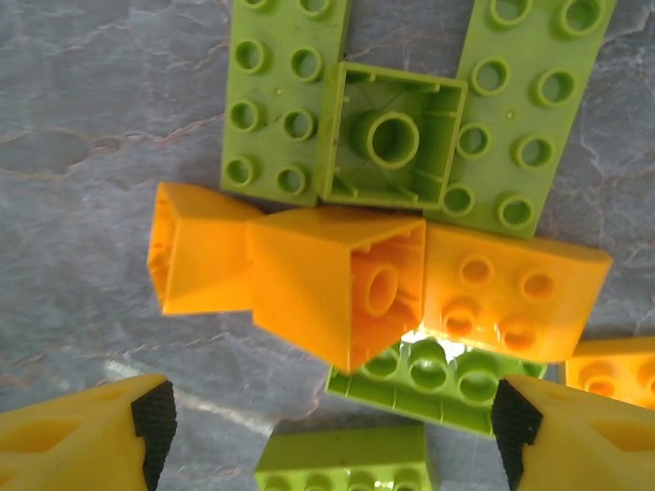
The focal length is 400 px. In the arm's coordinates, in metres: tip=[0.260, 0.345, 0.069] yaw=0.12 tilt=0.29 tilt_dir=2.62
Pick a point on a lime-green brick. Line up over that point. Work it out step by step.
Lime-green brick: pixel (372, 459)
Where the gripper would land: (335, 385)
Gap right in the picture ~ 0.006 m
Gap up in the picture ~ -0.051 m
Picture right, in the arm's axes = (cos(yaw), sin(yaw)) = (cos(0.12), sin(0.12)) = (0.993, 0.120)
Picture up, in the arm's axes = (-sin(yaw), cos(yaw)) = (-0.120, 0.993)
Move = gap right * picture right + gap up * picture up = 0.006 * (0.993, 0.120) + (-0.051) * (-0.120, 0.993) = (0.012, -0.050) m
Target = tip + move = (0.260, 0.345) + (0.012, -0.050) = (0.272, 0.295) m
Length of the move = sqrt(0.012**2 + (-0.050)**2) = 0.051 m
Lined up already (within 0.02 m)? 0.051 >= 0.02, so no
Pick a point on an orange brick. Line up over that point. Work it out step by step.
Orange brick: pixel (504, 296)
Where the gripper would land: (335, 385)
Gap right in the picture ~ 0.041 m
Gap up in the picture ~ 0.015 m
Picture right, in the arm's axes = (cos(yaw), sin(yaw)) = (cos(0.12), sin(0.12)) = (0.993, 0.120)
Picture up, in the arm's axes = (-sin(yaw), cos(yaw)) = (-0.120, 0.993)
Move = gap right * picture right + gap up * picture up = 0.041 * (0.993, 0.120) + 0.015 * (-0.120, 0.993) = (0.039, 0.020) m
Target = tip + move = (0.260, 0.345) + (0.039, 0.020) = (0.299, 0.365) m
Length of the move = sqrt(0.039**2 + 0.020**2) = 0.044 m
Lined up already (within 0.02 m)? 0.044 >= 0.02, so no
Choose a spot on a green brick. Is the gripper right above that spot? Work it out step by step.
Green brick: pixel (410, 381)
Where the gripper would land: (335, 385)
Gap right in the picture ~ 0.017 m
Gap up in the picture ~ -0.019 m
Picture right, in the arm's axes = (cos(yaw), sin(yaw)) = (cos(0.12), sin(0.12)) = (0.993, 0.120)
Picture up, in the arm's axes = (-sin(yaw), cos(yaw)) = (-0.120, 0.993)
Move = gap right * picture right + gap up * picture up = 0.017 * (0.993, 0.120) + (-0.019) * (-0.120, 0.993) = (0.019, -0.017) m
Target = tip + move = (0.260, 0.345) + (0.019, -0.017) = (0.279, 0.328) m
Length of the move = sqrt(0.019**2 + (-0.017)**2) = 0.025 m
Lined up (within 0.02 m)? 0.025 >= 0.02, so no
